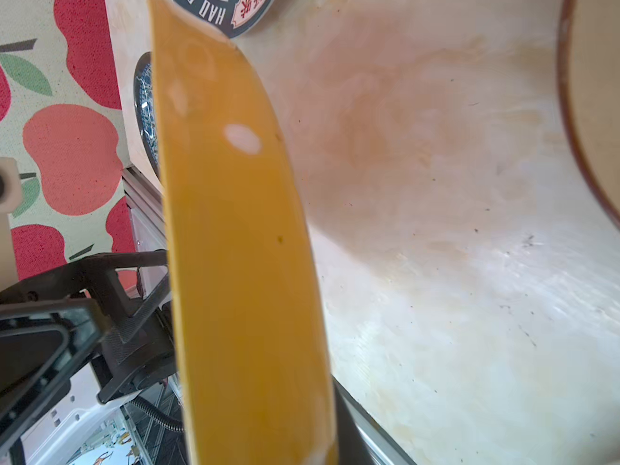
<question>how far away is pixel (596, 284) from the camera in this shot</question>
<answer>14.3 centimetres</answer>
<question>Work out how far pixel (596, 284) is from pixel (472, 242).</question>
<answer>4.7 centimetres</answer>
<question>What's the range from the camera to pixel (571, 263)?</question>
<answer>14.6 centimetres</answer>
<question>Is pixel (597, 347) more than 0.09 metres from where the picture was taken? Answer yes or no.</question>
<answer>Yes</answer>
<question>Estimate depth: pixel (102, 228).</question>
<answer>58.7 centimetres</answer>
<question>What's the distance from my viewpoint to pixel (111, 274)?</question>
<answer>23.0 centimetres</answer>
